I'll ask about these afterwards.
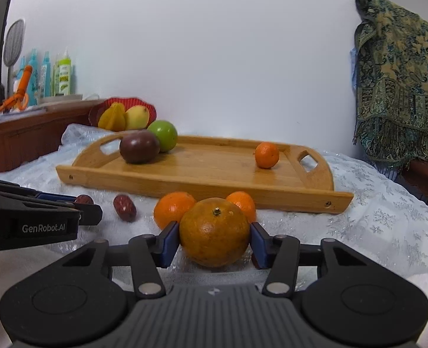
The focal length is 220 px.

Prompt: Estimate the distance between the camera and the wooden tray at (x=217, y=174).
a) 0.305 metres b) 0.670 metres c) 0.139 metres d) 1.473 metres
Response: a

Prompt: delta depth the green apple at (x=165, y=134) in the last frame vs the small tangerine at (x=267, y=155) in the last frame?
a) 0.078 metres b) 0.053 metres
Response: b

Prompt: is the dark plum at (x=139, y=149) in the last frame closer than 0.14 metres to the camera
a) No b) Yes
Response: a

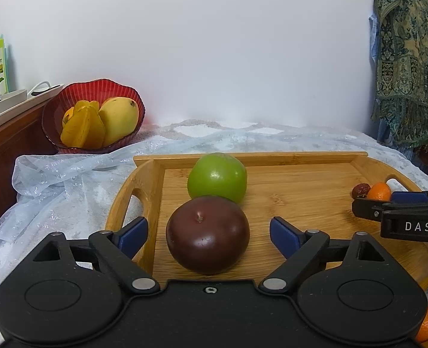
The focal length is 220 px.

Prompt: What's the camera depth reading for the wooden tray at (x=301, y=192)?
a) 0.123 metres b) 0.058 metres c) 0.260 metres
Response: c

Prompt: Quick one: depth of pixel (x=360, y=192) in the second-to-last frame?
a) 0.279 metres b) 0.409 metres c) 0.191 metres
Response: a

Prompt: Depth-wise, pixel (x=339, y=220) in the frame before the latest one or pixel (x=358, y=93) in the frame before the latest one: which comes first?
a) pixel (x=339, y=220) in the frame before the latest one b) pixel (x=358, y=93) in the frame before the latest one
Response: a

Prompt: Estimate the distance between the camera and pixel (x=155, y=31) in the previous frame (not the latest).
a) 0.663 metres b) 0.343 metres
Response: a

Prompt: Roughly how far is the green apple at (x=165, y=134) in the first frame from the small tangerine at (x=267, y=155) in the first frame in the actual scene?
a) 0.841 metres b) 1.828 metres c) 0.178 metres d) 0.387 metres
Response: c

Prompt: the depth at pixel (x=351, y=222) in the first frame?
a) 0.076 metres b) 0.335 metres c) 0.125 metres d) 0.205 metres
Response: d

